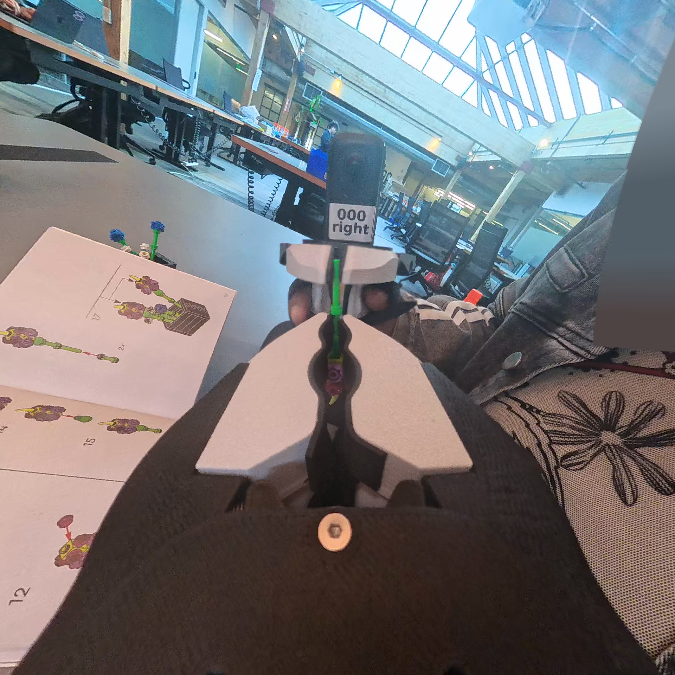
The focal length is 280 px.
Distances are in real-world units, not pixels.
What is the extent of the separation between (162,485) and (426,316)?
0.289 metres

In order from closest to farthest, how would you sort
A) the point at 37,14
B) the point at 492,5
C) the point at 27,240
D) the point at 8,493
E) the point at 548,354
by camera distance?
the point at 8,493
the point at 548,354
the point at 27,240
the point at 37,14
the point at 492,5

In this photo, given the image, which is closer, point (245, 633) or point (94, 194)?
point (245, 633)

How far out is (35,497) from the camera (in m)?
0.120

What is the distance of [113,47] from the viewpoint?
317.2 centimetres

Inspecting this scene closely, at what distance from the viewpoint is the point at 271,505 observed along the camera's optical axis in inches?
2.21

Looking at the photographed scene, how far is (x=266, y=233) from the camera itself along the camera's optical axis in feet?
1.947

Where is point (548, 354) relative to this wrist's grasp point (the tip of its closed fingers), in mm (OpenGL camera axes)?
(157, -22, -66)

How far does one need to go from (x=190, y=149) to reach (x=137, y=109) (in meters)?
1.191

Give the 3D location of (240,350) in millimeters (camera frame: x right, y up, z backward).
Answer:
(-90, -12, -263)

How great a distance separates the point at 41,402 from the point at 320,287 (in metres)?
0.162

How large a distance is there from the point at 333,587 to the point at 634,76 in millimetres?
5367

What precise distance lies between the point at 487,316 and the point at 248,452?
0.344m

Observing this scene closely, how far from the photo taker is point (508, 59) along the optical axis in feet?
15.342

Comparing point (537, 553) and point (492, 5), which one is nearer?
point (537, 553)

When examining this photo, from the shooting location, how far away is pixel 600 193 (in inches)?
186.51

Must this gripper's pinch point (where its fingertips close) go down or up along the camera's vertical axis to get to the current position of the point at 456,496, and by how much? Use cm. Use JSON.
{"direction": "down", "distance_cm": 4.2}

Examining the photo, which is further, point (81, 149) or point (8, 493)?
point (81, 149)

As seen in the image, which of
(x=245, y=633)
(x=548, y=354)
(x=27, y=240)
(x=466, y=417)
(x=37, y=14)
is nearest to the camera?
(x=245, y=633)

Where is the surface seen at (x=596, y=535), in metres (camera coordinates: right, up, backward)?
(0.123, -0.094, -0.134)

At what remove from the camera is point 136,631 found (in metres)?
0.039

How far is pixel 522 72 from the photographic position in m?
4.702

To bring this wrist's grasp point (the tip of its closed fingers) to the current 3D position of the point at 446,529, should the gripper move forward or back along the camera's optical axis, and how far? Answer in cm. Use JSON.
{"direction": "back", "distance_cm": 9.4}

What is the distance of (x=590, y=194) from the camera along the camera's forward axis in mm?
4861

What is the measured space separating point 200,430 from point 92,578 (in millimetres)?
31

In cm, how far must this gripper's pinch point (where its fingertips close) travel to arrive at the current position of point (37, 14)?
285.8

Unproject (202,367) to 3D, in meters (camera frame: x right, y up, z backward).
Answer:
(-0.091, -0.020, -0.190)
